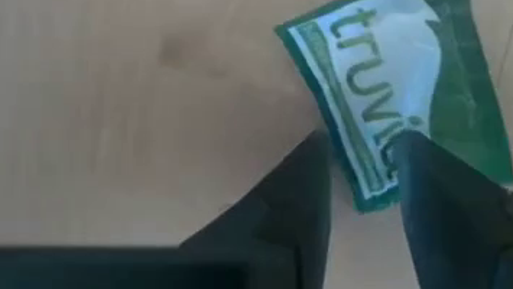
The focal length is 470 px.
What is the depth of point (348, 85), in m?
0.098
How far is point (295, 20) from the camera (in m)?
0.098
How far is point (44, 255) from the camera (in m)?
0.035
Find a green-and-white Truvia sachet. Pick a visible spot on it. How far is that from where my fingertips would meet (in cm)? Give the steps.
Where the fingertips would meet: at (363, 164), depth ≈ 10.9 cm
Green-and-white Truvia sachet: at (383, 46), depth ≈ 9.7 cm
Ahead = object depth - fingertip depth = 9.7 - 10.9 = -1.2 cm
Right of the fingertips ≈ 0.3 cm
Down from the fingertips ≈ -2.6 cm
Straight-line distance = sqrt(ahead^2 + right^2 + down^2) = sqrt((-1.2)^2 + 0.3^2 + (-2.6)^2) = 2.9 cm
